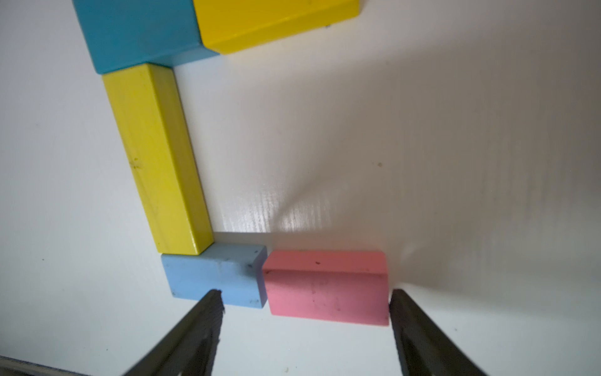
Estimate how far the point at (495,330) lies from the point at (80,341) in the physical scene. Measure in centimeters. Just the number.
30.9
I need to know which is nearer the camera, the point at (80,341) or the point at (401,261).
point at (401,261)
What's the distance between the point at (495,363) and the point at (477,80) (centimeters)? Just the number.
12.9
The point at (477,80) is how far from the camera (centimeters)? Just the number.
7.8
